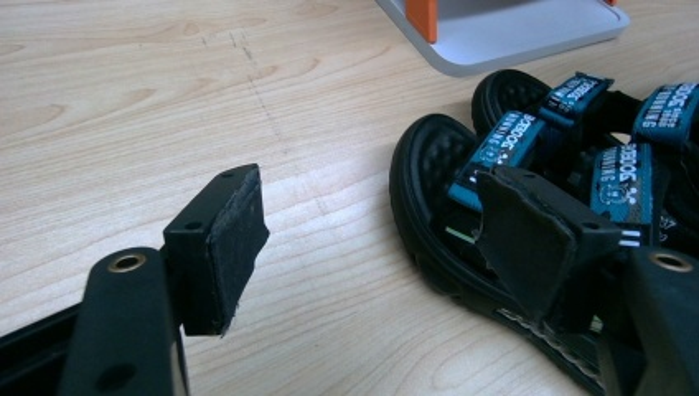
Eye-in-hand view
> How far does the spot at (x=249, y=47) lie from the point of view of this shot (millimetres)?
Approx. 269 mm
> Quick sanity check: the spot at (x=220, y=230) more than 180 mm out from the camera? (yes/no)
No
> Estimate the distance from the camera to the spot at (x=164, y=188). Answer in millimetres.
Approx. 196 mm
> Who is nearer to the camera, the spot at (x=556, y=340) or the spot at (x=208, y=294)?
The spot at (x=208, y=294)
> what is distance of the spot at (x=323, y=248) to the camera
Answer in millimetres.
Approx. 192 mm
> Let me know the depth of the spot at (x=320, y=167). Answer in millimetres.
Approx. 220 mm
